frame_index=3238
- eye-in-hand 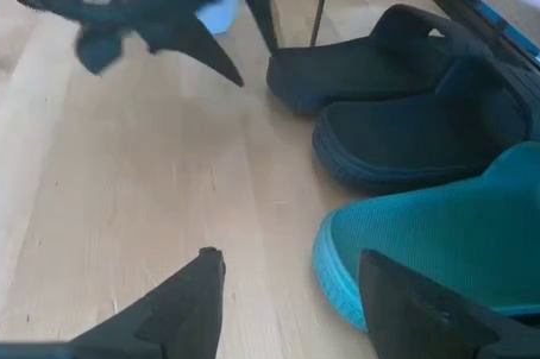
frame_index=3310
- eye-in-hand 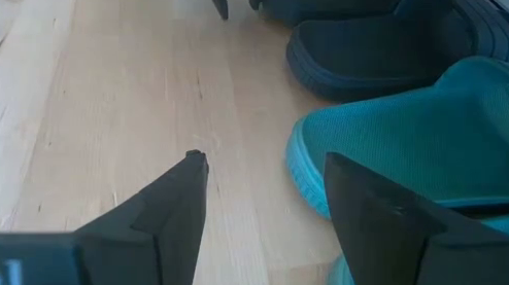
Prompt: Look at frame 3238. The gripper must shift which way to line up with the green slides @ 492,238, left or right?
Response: Right

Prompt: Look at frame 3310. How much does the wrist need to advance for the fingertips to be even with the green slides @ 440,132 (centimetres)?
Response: Approx. 11.4 cm

